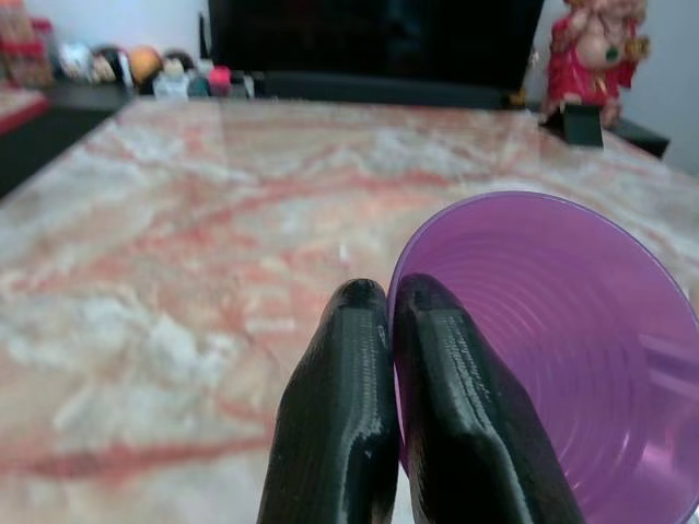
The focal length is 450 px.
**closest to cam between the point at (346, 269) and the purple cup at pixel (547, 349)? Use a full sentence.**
When the point at (346, 269) and the purple cup at pixel (547, 349) are compared by distance to the camera, the closer is the purple cup at pixel (547, 349).

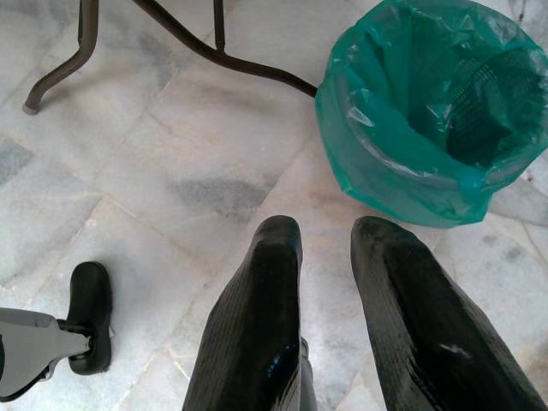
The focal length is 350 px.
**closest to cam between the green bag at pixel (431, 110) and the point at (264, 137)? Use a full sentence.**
When the green bag at pixel (431, 110) and the point at (264, 137) are compared by distance to the camera, the closer is the green bag at pixel (431, 110).

